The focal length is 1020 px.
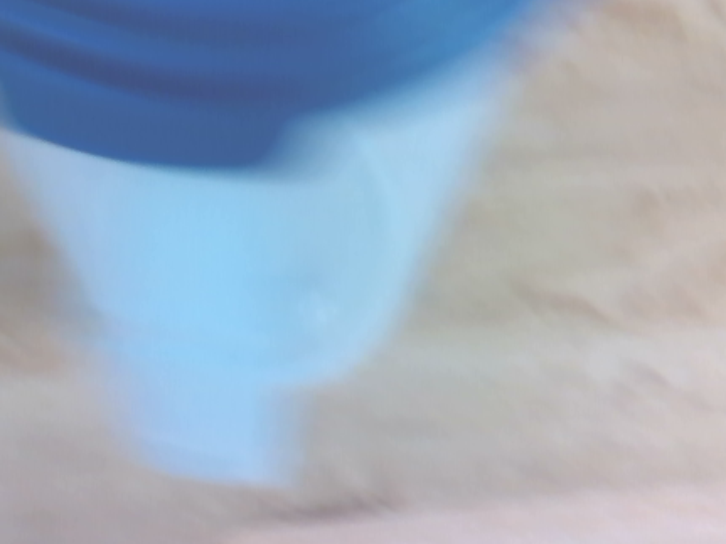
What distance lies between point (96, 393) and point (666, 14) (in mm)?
252

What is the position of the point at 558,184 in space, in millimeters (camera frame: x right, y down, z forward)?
(69, -31, 363)

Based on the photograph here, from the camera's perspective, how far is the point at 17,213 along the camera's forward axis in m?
0.336

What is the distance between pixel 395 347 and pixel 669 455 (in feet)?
0.308

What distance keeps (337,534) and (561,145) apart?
0.519ft

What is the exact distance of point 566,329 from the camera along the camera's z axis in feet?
1.131

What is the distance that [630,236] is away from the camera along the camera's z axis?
35.9cm

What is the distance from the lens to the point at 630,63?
38.3cm

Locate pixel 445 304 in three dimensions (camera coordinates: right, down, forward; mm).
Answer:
(27, 11, 341)

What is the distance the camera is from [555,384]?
0.337m

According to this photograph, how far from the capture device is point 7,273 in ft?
1.075

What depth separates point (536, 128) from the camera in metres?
0.369

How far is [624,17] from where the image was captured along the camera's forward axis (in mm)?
389

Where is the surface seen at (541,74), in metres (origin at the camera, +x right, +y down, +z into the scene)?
(0.066, -0.073, 0.377)

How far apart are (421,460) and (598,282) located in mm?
89

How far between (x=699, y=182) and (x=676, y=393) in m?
0.079

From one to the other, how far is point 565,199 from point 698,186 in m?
0.049

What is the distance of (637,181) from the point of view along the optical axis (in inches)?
14.44
